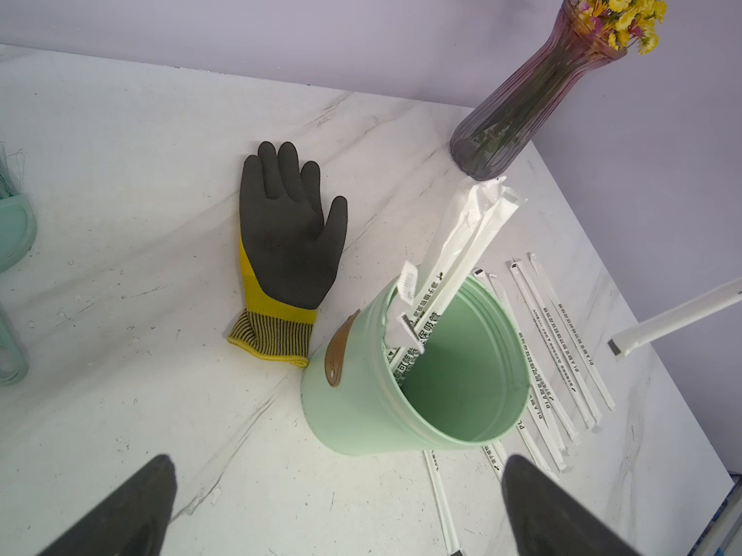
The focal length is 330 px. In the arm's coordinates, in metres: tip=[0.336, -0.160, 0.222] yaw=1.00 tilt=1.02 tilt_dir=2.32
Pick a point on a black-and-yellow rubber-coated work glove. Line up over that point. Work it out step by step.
Black-and-yellow rubber-coated work glove: pixel (290, 246)
Spot straight below the gripper: (246, 479)
Offset right in the image ≈ 0.013 m
Offset up in the image ≈ 0.198 m
Image right, in the arm's axes = (cos(yaw), sin(yaw)) = (cos(1.00), sin(1.00)) = (0.540, 0.841)
Image up, in the arm's axes = (-sin(yaw), cos(yaw)) = (-0.841, 0.540)
Move = offset right × image right + offset up × image up = 0.013 × (0.540, 0.841) + 0.198 × (-0.841, 0.540) = (-0.159, 0.118) m
New position = tip + move = (0.336, -0.160) + (-0.159, 0.118) = (0.177, -0.042) m
Length of the move = √((-0.159)² + 0.118²) = 0.198 m
Lined up before the move (within 0.02 m)? 0.198 ≥ 0.02, so no
